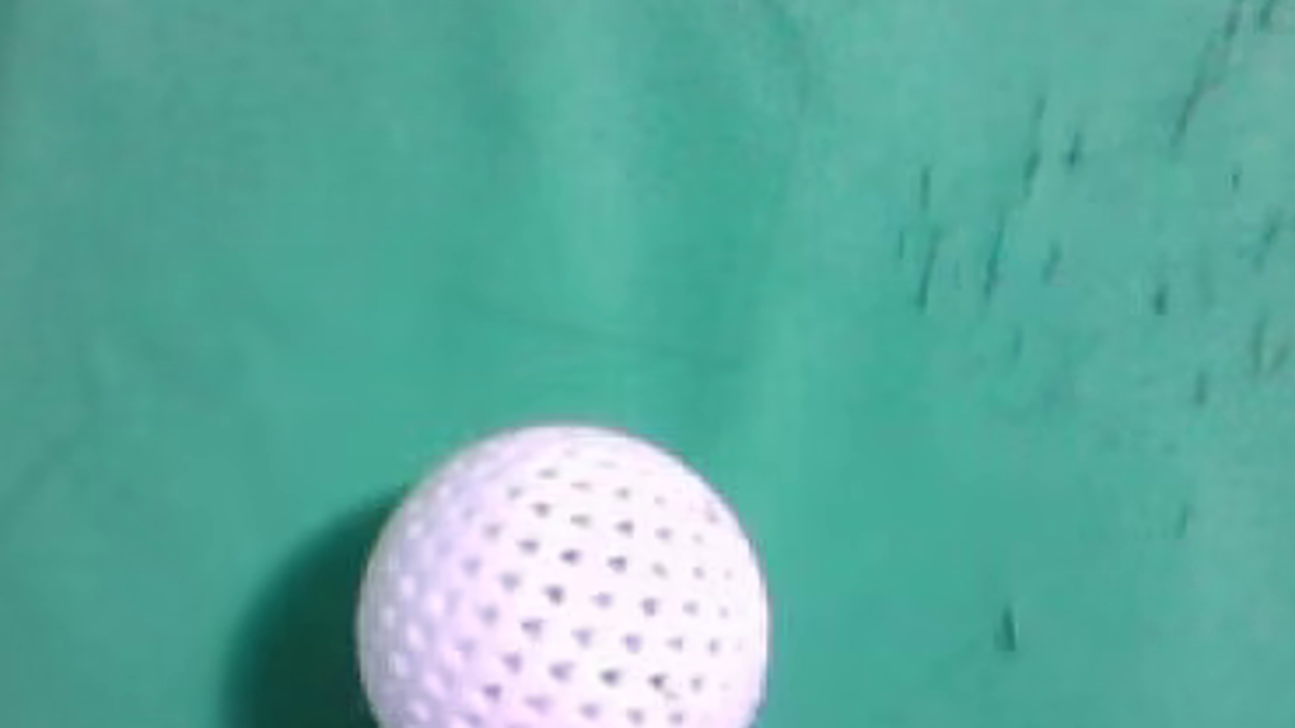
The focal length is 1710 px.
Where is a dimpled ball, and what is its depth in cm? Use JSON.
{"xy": [561, 621], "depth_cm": 15.3}
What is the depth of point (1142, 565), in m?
0.186
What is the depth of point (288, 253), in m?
0.191
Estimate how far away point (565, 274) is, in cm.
18.8
